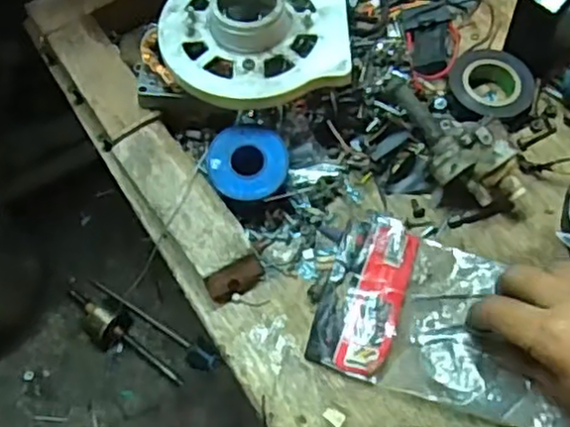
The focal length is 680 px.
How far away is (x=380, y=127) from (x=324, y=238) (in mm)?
88

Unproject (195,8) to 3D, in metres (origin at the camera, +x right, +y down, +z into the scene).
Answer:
(-0.062, -0.143, 0.460)

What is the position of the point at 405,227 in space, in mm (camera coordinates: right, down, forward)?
(82, 9, 458)

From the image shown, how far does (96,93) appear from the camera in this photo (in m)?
0.482

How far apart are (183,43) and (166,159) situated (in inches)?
3.11

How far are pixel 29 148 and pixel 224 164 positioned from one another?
44.5 centimetres

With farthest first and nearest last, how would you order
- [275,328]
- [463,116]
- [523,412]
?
[463,116] > [275,328] > [523,412]

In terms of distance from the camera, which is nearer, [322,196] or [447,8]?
[322,196]

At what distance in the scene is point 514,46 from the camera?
0.486 meters

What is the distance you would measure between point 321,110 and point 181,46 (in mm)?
117

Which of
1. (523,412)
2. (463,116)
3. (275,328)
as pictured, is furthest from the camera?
(463,116)

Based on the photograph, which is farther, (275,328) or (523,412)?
(275,328)

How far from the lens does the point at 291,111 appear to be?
0.503 meters

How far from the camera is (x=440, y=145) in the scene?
43.9 cm

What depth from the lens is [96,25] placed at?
516 mm

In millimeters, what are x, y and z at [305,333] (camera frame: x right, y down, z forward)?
(13, 74, 432)

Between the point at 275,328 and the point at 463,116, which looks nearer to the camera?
the point at 275,328

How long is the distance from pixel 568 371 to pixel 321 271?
164 millimetres

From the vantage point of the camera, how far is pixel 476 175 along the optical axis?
1.420 feet

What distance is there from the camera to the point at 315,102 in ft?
1.656

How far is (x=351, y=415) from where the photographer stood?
0.408m

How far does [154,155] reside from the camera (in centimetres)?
45.8

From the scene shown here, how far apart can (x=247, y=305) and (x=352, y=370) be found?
0.261 feet
